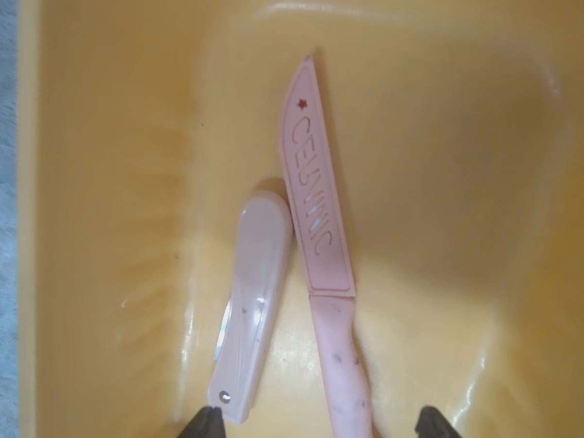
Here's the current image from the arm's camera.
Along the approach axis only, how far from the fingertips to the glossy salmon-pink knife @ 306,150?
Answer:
68 millimeters
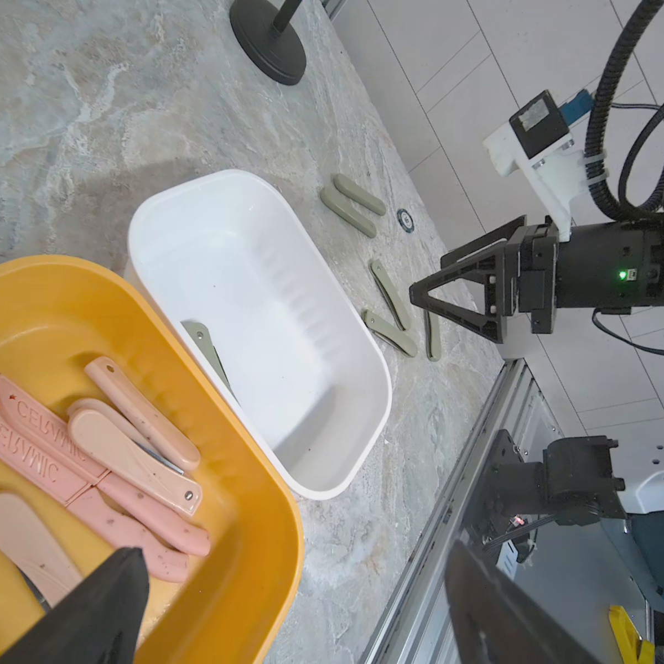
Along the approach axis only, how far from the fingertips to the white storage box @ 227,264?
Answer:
277 millimeters
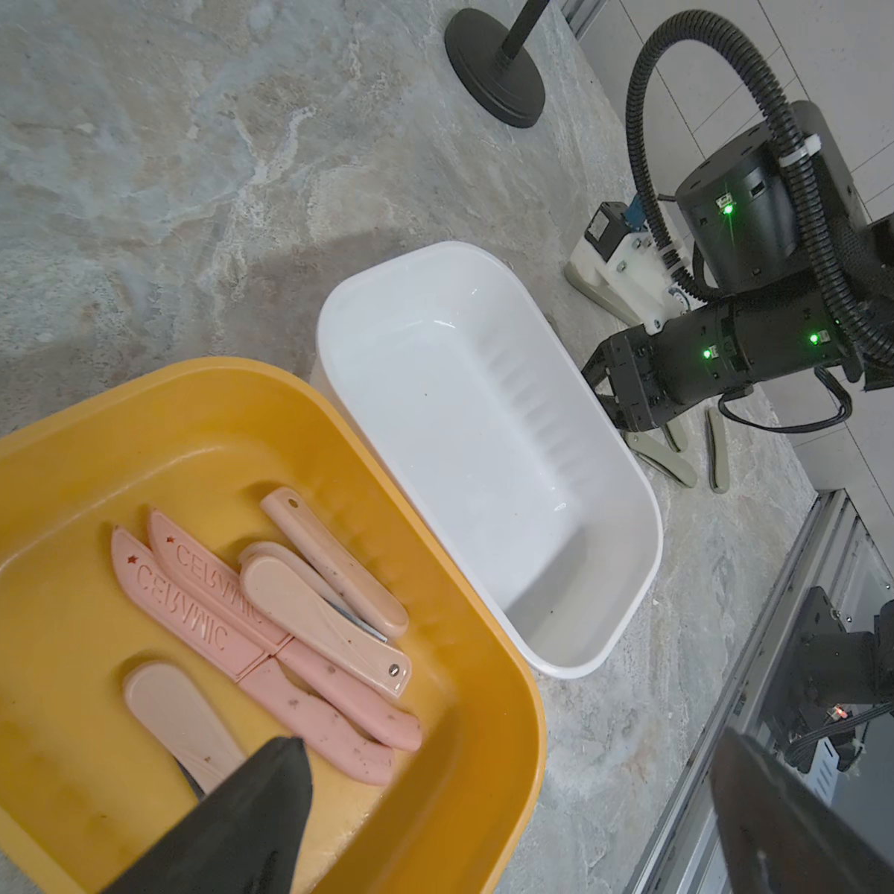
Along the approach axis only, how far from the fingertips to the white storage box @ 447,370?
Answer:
281 millimeters
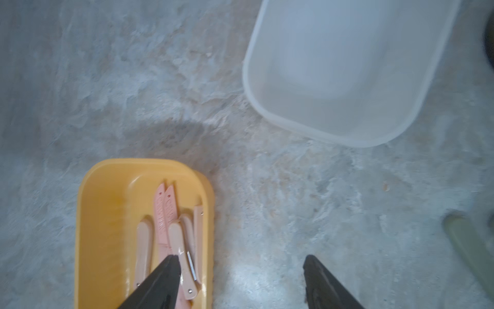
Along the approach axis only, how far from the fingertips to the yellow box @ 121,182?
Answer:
157 millimeters
